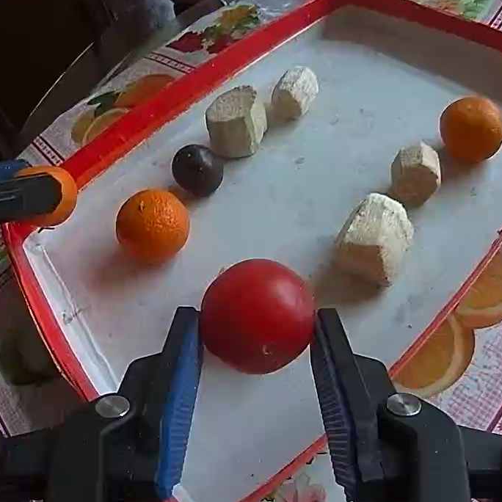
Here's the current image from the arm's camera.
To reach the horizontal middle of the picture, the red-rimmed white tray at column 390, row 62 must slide left.
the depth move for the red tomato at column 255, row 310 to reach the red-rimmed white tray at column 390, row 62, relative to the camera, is farther
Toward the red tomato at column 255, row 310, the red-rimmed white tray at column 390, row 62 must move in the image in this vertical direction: down.
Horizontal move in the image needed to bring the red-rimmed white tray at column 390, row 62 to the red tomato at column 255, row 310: left.
